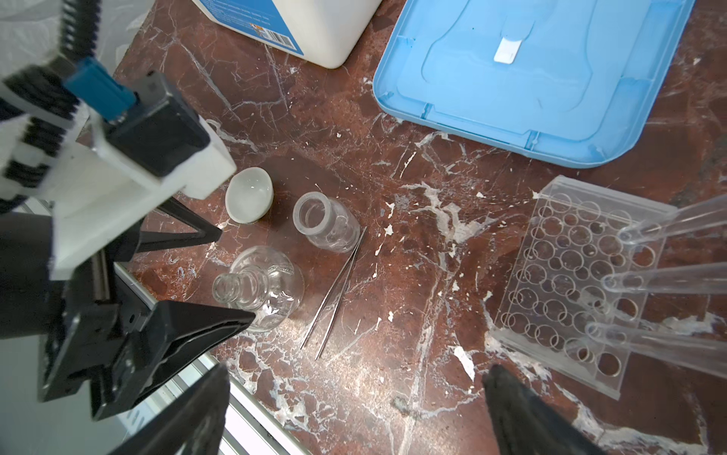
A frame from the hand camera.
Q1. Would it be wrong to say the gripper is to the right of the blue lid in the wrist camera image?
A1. Yes

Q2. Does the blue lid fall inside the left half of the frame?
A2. No

